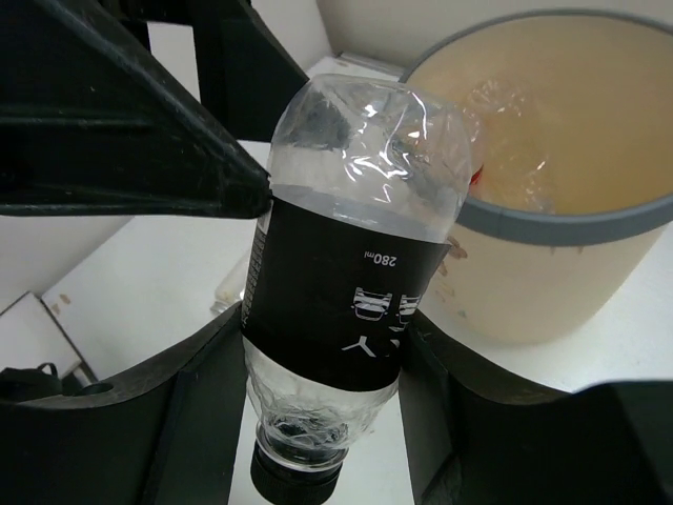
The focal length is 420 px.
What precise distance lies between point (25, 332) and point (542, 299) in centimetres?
69.9

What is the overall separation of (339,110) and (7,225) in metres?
0.69

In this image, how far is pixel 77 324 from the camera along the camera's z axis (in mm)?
607

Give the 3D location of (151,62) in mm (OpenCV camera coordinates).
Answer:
(-45, -47, 100)

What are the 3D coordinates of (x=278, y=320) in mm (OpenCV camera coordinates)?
(-16, 17, 111)

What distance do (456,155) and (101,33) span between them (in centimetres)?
8.9

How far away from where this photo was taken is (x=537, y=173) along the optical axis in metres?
0.48

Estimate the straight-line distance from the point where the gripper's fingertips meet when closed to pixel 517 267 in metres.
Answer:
0.20

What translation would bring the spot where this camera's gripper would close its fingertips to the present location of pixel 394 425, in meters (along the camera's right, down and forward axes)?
(0.064, 0.158, 0.283)

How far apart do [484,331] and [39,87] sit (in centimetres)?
42.7

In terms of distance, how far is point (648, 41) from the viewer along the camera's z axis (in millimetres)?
328

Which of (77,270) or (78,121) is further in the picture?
(77,270)

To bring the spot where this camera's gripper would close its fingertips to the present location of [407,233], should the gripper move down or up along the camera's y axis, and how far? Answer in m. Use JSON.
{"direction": "up", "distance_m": 0.025}

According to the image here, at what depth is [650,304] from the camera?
44.2 cm

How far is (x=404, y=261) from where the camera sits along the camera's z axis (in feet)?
0.34

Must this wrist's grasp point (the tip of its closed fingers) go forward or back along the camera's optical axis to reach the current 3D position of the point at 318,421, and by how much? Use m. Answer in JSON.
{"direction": "back", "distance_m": 0.029}

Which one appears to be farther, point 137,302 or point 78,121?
point 137,302

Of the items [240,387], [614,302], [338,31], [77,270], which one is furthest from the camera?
[338,31]

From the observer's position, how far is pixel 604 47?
35.4 centimetres

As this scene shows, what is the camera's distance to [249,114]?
0.20 meters

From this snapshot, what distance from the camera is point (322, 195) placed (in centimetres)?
10.1

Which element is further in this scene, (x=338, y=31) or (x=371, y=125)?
(x=338, y=31)

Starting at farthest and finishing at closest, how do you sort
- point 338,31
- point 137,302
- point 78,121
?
point 338,31 > point 137,302 > point 78,121

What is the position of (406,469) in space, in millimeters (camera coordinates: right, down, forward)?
(67, 211, 407)

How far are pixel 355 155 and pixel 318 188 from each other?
1.2 centimetres

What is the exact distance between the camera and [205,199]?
10.7cm

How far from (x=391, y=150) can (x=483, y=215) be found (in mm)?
181
